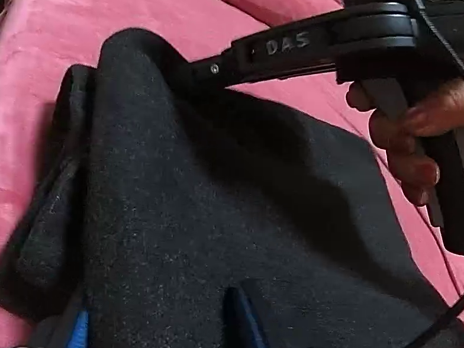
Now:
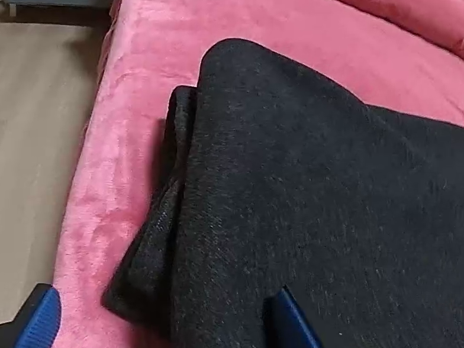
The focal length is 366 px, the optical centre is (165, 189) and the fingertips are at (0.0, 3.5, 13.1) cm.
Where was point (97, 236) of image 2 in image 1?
out of view
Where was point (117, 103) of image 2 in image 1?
[6, 79]
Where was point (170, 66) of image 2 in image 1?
[64, 48]
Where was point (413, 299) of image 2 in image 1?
[322, 295]
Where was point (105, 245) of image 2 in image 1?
out of view
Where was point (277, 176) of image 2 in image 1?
[181, 167]
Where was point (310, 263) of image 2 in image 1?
[225, 254]
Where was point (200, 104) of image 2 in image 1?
[101, 85]
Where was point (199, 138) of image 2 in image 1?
[101, 119]
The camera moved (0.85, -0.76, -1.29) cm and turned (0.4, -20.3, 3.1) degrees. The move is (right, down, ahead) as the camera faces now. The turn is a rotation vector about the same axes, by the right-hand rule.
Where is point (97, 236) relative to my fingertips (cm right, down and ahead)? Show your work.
Same point in image 1: out of view, so can't triangulate
Depth by eye ≈ 20.8 cm
Right of the camera = (x - centre x) * depth / focal length = (97 - 165) * 20.8 / 366 = -3.9 cm
Down from the camera = (y - centre y) * depth / focal length = (236 - 189) * 20.8 / 366 = 2.7 cm
Offset = (right, down, depth) - fingertips = (-3.9, 2.7, 20.8) - (0.0, 3.5, 13.1) = (-3.9, -0.8, 7.7) cm
Between the fingers? no
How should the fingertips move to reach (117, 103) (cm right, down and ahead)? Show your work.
Same point in image 1: (6, 79)
Lens distortion: too large to triangulate
Depth by eye ≈ 29.8 cm
Right of the camera ≈ -4.0 cm
Down from the camera ≈ -7.3 cm
Offset = (right, down, depth) - fingertips = (-4.0, -7.3, 29.8) - (0.0, 3.5, 13.1) = (-4.0, -10.8, 16.7) cm
Between the fingers? no
